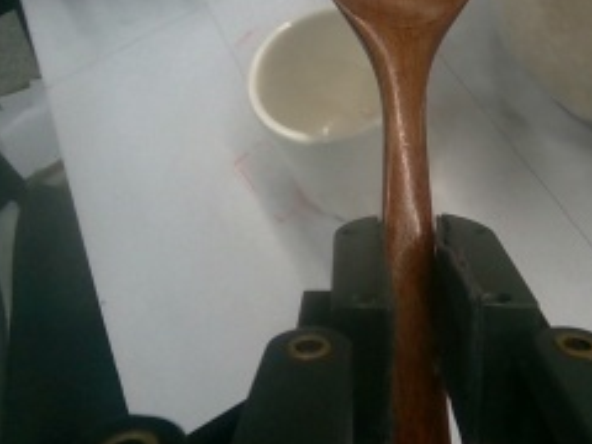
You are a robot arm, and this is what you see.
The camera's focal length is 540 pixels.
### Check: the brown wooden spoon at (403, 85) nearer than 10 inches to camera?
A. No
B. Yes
B

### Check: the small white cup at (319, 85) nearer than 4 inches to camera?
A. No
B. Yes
A

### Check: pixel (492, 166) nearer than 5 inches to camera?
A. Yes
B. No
B

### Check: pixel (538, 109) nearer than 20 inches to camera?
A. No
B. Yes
B

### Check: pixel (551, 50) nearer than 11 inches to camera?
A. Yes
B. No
A

